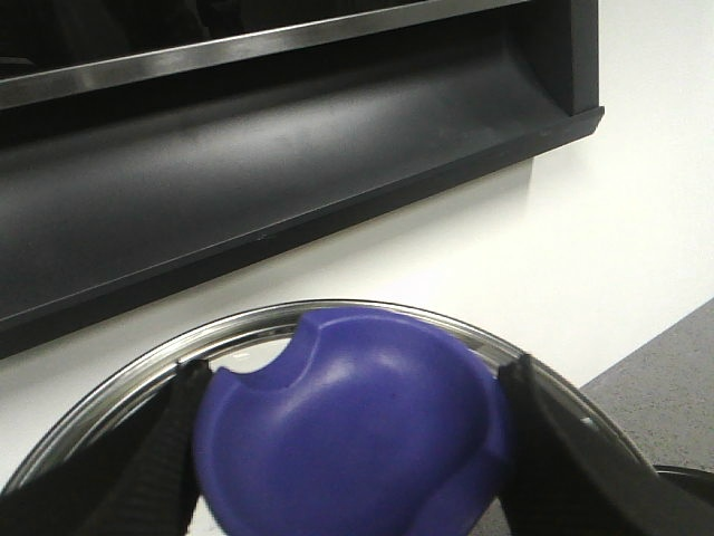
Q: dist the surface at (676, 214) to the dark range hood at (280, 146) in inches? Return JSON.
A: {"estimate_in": 20.8}
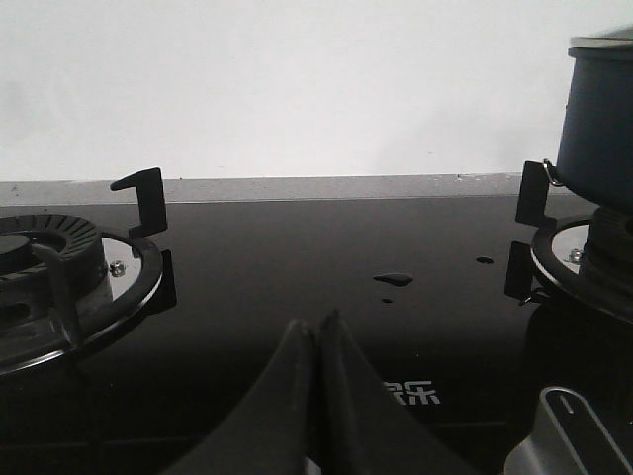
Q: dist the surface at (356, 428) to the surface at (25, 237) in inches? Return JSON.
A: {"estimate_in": 12.3}
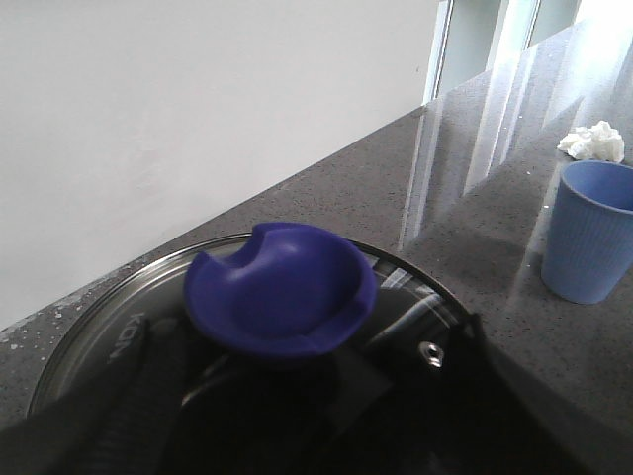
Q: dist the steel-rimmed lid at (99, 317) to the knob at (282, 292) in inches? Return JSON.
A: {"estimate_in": 3.8}
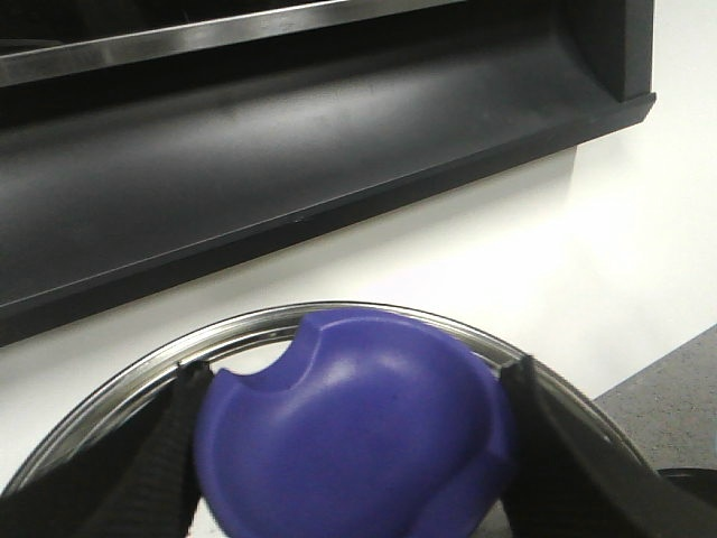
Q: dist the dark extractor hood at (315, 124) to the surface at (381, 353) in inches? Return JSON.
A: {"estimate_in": 10.9}
